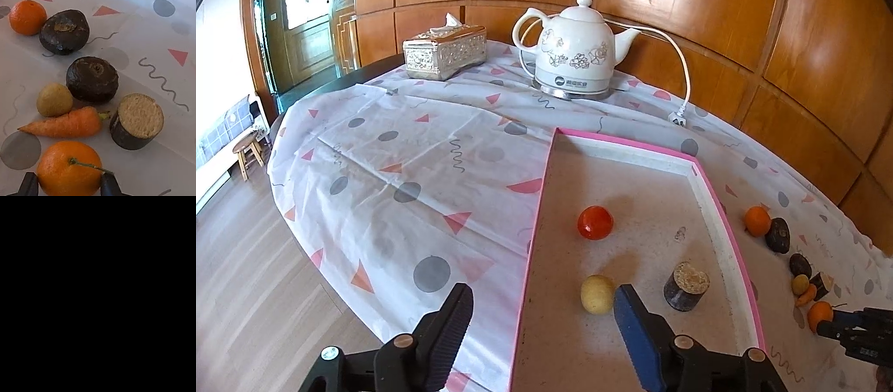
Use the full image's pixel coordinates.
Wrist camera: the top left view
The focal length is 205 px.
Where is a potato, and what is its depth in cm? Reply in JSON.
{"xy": [54, 100], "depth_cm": 14.7}
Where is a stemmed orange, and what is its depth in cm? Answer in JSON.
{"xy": [70, 172], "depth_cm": 11.1}
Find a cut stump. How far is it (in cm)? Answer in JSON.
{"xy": [136, 120], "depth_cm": 13.2}
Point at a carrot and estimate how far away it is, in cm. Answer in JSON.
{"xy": [65, 122], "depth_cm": 14.4}
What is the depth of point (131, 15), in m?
0.222
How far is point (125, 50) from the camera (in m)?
0.195
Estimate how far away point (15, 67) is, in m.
0.183
